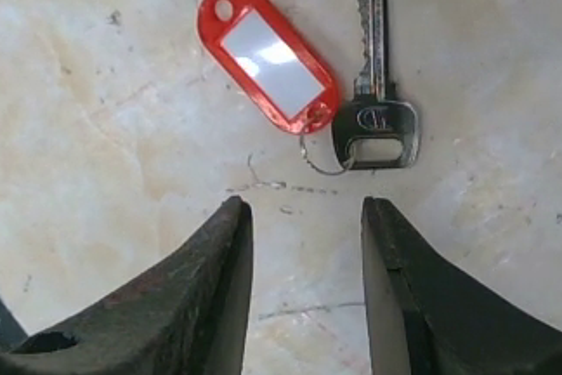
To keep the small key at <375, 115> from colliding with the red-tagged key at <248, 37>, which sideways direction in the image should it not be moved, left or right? left
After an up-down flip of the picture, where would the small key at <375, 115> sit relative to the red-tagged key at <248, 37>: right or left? right
